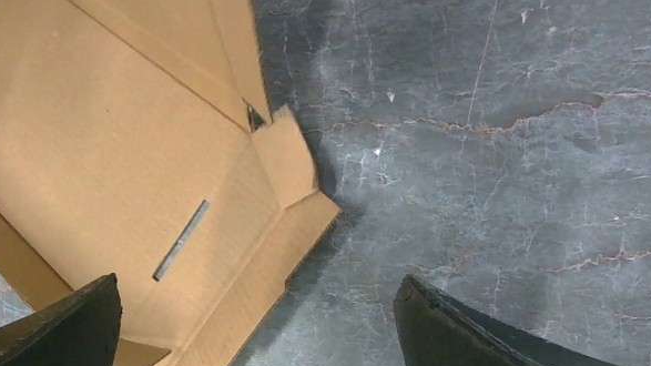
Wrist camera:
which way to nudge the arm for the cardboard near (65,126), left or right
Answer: left
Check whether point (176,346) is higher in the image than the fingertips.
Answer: no
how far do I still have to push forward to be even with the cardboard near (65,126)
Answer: approximately 13.4 centimetres
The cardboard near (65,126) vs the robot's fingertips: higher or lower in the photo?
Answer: higher
